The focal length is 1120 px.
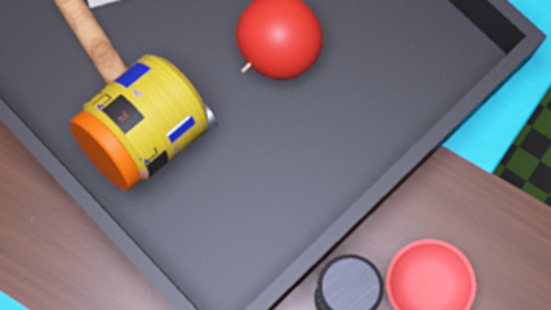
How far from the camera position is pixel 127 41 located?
1.07m

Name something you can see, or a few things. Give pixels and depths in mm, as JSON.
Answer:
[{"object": "bowl", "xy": [430, 284], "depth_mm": 1025}, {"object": "jar", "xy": [140, 122], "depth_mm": 939}]

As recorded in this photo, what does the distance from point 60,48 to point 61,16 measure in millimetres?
33

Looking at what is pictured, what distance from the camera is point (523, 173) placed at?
77.90 inches

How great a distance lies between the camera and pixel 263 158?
1051 millimetres

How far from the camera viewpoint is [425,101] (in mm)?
1059

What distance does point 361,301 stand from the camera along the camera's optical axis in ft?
2.93

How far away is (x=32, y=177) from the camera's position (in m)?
1.05

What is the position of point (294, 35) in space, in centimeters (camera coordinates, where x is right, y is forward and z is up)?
(1.7, 99.4, 10.6)

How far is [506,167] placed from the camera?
78.00 inches

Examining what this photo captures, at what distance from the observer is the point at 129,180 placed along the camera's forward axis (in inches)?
37.43

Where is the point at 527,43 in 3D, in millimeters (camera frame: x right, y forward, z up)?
(221, 994, 99)
